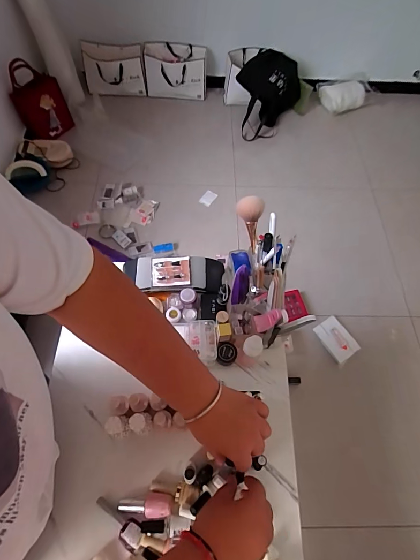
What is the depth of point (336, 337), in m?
1.40
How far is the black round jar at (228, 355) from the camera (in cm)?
60.3
